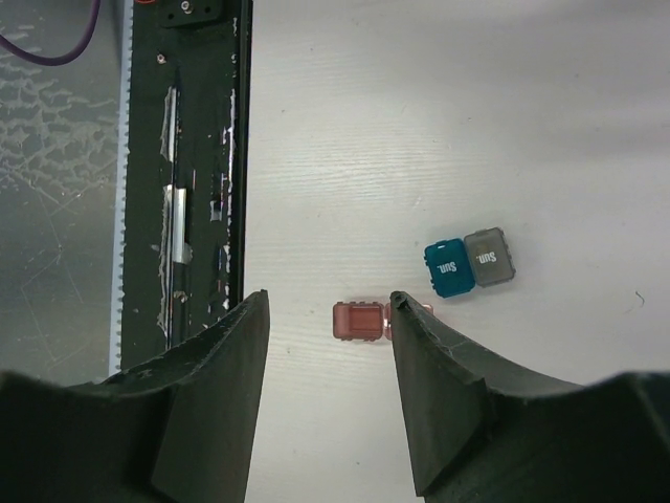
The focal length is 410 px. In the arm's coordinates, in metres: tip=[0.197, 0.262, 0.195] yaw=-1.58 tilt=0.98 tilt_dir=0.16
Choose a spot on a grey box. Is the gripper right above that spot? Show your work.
Grey box: pixel (489, 257)
Going straight down, the gripper lands at: (387, 290)
Offset right in the image ≈ 0.075 m
Offset up in the image ≈ 0.024 m
Image right, in the arm's axes = (cos(yaw), sin(yaw)) = (cos(-1.58), sin(-1.58)) = (-0.009, -1.000)
Image up, in the arm's axes = (-sin(yaw), cos(yaw)) = (1.000, -0.009)
Move = offset right × image right + offset up × image up = 0.075 × (-0.009, -1.000) + 0.024 × (1.000, -0.009) = (0.023, -0.075) m
Target = tip + move = (0.197, 0.262) + (0.023, -0.075) = (0.220, 0.187) m
Length of the move = √(0.023² + (-0.075)²) = 0.078 m
Lined up (within 0.02 m)? 0.078 ≥ 0.02, so no
